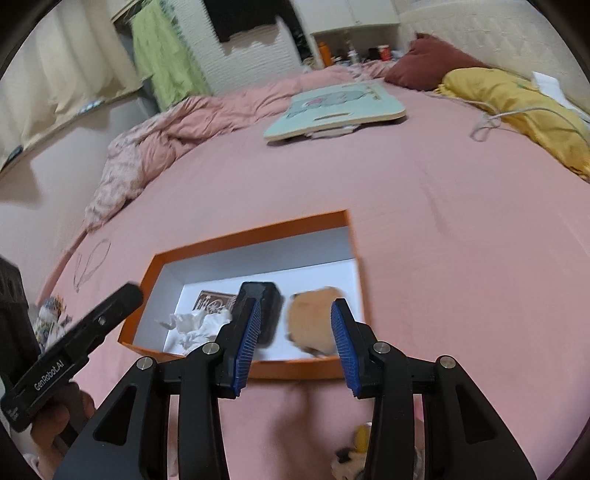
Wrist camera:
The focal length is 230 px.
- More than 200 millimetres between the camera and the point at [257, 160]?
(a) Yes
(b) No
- a
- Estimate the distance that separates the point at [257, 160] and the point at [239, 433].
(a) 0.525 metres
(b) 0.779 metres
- a
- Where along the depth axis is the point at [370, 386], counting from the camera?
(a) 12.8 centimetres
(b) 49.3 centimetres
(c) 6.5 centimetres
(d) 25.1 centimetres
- c
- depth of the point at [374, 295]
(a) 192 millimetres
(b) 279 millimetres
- a
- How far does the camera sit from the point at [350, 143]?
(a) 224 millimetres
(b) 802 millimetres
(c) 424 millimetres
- c
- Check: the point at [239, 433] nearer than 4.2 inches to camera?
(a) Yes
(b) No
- b
